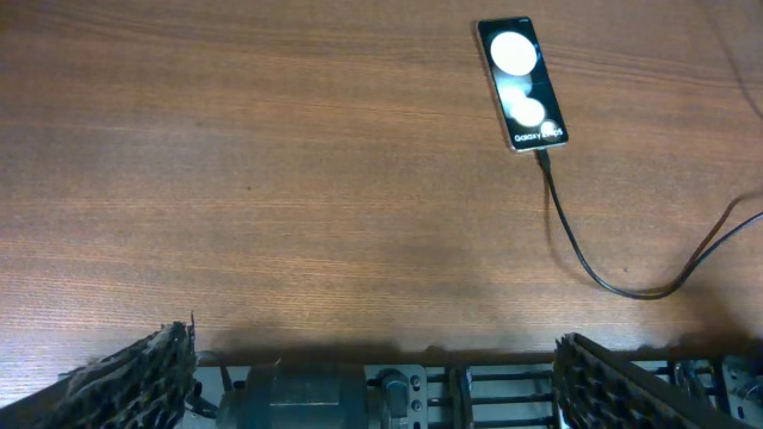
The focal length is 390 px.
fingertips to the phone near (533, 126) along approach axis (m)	0.362
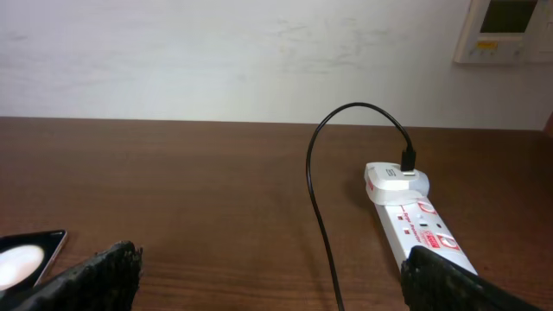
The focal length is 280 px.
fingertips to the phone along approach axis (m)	0.156
